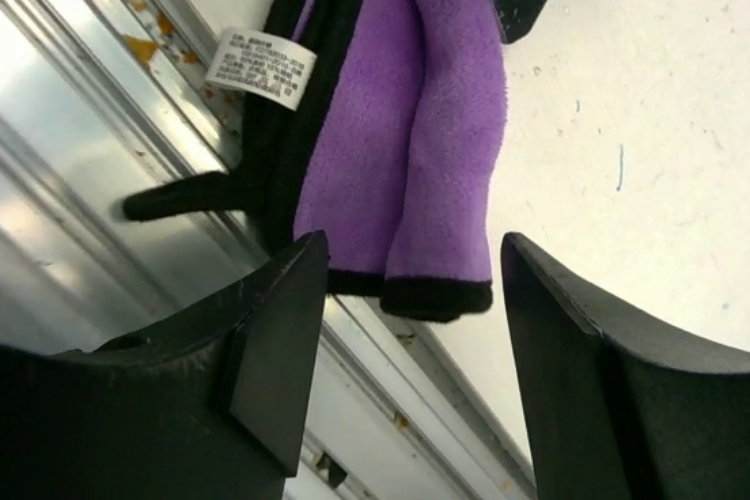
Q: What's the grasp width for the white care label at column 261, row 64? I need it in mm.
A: 19 millimeters
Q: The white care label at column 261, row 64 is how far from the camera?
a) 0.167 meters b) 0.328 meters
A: a
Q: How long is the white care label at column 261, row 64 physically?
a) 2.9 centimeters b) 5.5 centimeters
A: a
